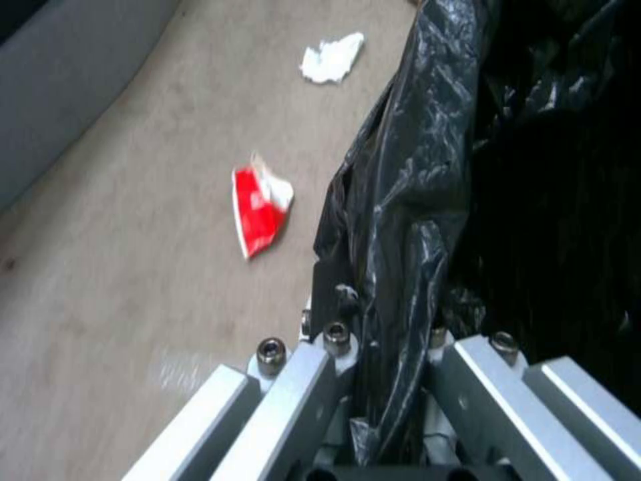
What's the 3D distance the point at <189, 171> to the point at <183, 302>?
A. 0.443 meters
B. 0.115 meters
C. 0.226 meters
C
What's the 3D distance the point at <125, 119> to the point at <93, 103>?
A. 0.049 meters
B. 0.074 meters
B
What's the 3D distance the point at <217, 300> to the point at <213, 352>?
A. 0.063 meters
B. 0.098 meters
C. 0.025 meters
D. 0.040 meters
A
Are the camera and the point at <217, 300> separated by more than 0.2 meters?
A. No
B. Yes
B
What depth would a depth sensor at the camera report for the point at <125, 119>?
A. 1.447 meters
B. 0.744 meters
C. 5.466 meters
D. 2.812 meters
B
Which has the larger depth value, the point at <93, 103> or the point at <183, 302>?
A. the point at <93, 103>
B. the point at <183, 302>
A
How far does the camera sit from the point at <275, 133>?
A. 0.673 meters
B. 0.396 meters
C. 1.942 meters
D. 1.143 meters
A
